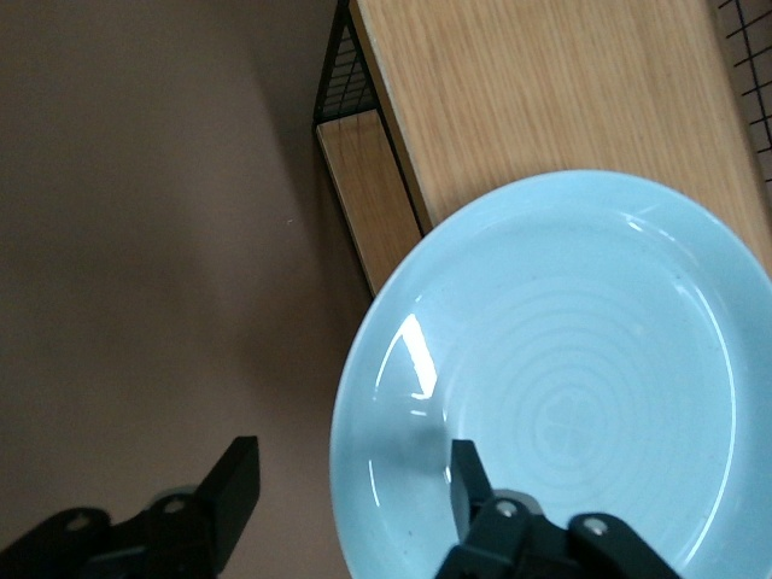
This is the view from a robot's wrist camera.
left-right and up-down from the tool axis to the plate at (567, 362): 7.8 centimeters to the right and 3.1 centimeters up
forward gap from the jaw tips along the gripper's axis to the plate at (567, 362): 1.5 centimeters
